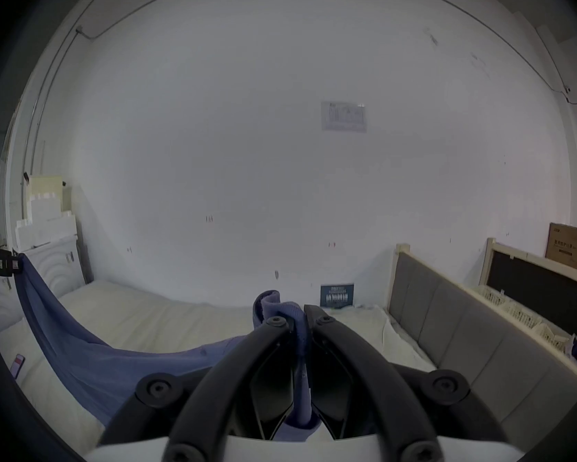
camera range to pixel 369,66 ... 77.6cm
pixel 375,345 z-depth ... 59.8cm
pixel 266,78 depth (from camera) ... 82.5cm
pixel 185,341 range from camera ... 66.2cm
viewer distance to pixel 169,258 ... 102.7cm
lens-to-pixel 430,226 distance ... 92.9cm
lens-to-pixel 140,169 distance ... 94.3cm
